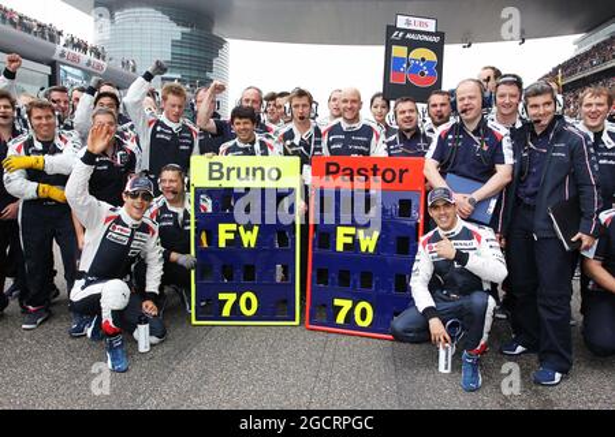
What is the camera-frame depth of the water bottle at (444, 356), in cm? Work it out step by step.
Edges: (446, 343), (445, 373)
True span parallel to the image plane ≈ 20.8 cm
Apparent span = √((446 − 445)² + (373 − 343)²) = 30 px
Focal length ≈ 490 px
Distance from the camera = focal length × true span / apparent span = 490 × 20.8 / 30 = 339.7 cm
